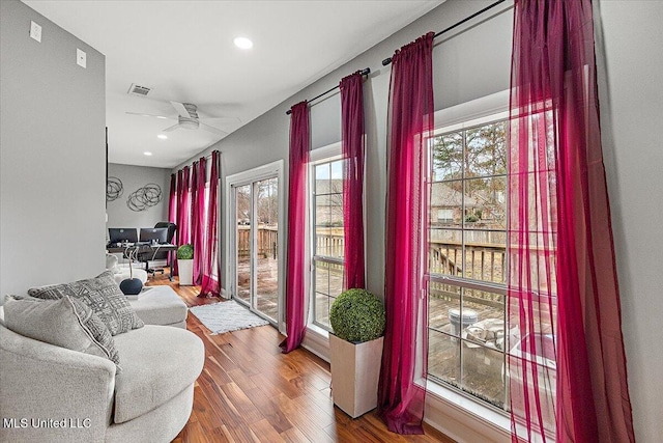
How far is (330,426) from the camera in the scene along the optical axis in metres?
2.15

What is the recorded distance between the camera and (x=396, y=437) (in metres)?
2.05

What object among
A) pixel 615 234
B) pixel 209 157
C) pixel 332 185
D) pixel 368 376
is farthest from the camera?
pixel 209 157

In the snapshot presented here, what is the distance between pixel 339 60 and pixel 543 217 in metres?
2.23

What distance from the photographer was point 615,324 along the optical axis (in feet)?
4.54

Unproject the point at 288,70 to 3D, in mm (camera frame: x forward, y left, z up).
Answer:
(3113, 419, 1473)

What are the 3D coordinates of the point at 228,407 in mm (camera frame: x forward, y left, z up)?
(2367, 763, -1373)

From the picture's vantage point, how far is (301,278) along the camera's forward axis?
3418mm

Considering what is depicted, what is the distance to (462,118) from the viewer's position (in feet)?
6.59

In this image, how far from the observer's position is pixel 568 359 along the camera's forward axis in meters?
1.44

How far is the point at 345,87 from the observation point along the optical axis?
281 cm

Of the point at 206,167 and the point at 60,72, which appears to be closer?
the point at 60,72

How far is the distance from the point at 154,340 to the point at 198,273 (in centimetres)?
449

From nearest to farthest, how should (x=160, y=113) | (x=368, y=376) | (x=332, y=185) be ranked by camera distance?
1. (x=368, y=376)
2. (x=332, y=185)
3. (x=160, y=113)

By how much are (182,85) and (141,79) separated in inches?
15.4

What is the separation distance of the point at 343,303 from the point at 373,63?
195cm

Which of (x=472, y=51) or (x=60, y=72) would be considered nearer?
(x=472, y=51)

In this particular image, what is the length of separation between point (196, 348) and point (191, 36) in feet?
7.76

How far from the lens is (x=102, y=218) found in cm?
289

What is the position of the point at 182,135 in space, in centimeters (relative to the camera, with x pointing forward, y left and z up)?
(529, 246, 142)

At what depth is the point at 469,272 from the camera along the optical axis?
2105mm

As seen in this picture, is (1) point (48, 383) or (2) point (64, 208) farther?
(2) point (64, 208)

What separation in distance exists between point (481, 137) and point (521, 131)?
460mm
